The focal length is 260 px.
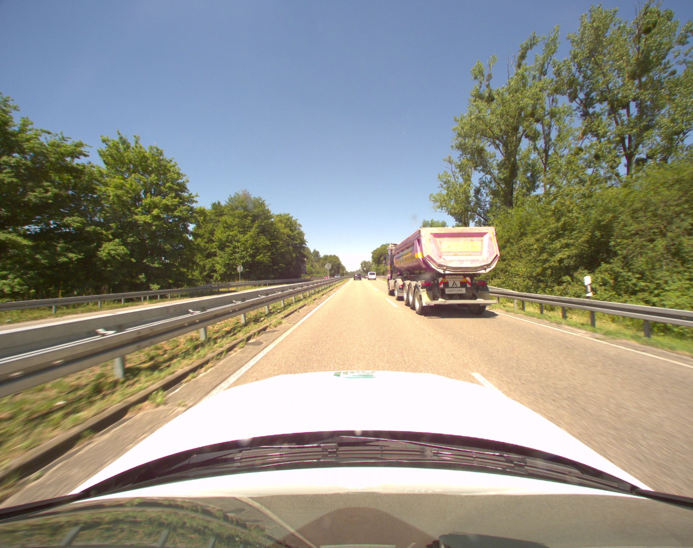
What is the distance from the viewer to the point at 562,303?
815 centimetres

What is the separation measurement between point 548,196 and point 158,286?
2495cm

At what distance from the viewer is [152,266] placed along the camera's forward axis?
60.1 feet

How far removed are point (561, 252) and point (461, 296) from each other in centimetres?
542

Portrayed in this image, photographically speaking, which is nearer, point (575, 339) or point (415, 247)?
point (575, 339)

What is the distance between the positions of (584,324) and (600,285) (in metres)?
4.14

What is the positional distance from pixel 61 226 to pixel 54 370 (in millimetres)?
23465

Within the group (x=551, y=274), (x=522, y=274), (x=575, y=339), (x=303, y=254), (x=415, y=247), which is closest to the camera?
(x=575, y=339)

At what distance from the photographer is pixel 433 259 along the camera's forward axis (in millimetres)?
7840

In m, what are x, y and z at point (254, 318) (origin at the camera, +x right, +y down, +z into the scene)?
(-3.04, 1.41, 8.10)

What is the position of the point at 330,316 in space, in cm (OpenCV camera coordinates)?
(-76, 157, 936)

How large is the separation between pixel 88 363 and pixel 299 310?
7860 millimetres

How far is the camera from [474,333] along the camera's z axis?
21.8 ft

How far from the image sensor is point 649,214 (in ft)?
30.9

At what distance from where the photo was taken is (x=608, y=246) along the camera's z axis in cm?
1031

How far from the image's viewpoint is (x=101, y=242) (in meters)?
17.0

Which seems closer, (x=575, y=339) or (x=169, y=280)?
(x=575, y=339)

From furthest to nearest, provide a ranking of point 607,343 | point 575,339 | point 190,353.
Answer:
point 575,339 > point 607,343 > point 190,353

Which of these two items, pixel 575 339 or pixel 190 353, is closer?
pixel 190 353

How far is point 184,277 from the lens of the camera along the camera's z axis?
22106 mm

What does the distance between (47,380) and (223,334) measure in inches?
152

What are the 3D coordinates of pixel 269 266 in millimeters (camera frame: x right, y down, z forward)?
(-13998, -1072, 44194)

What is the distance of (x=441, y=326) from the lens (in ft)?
24.9
